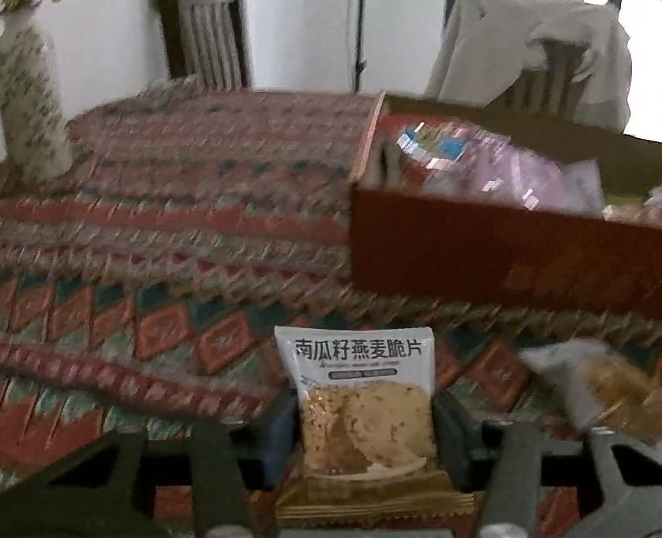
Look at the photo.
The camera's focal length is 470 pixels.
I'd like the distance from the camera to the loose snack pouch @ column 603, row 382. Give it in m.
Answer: 0.179
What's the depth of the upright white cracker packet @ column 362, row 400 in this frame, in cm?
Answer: 13.8
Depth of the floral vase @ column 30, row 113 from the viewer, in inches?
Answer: 15.2
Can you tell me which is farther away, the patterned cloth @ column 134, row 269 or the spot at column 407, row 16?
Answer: spot at column 407, row 16
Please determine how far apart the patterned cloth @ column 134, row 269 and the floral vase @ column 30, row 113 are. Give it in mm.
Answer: 251
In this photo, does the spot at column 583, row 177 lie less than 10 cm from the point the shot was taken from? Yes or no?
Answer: No
